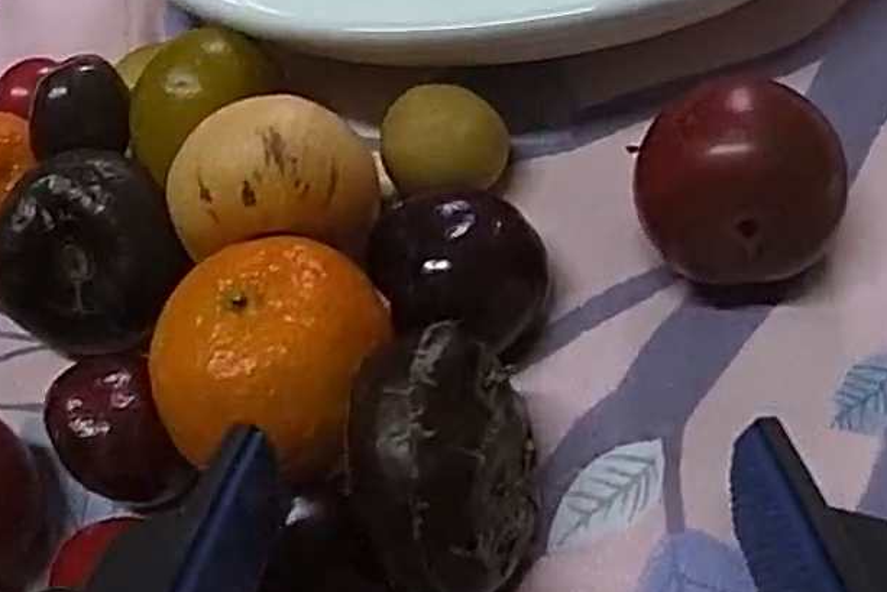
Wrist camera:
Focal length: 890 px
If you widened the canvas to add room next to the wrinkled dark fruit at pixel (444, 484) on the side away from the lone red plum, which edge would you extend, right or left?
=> left
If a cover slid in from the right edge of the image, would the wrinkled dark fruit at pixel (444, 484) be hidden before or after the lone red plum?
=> after
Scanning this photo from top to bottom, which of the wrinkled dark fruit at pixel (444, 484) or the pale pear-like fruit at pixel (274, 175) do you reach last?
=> the wrinkled dark fruit
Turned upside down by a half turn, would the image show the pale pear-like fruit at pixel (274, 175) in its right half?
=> yes
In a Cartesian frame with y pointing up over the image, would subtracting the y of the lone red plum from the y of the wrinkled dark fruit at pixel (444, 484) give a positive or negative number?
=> negative
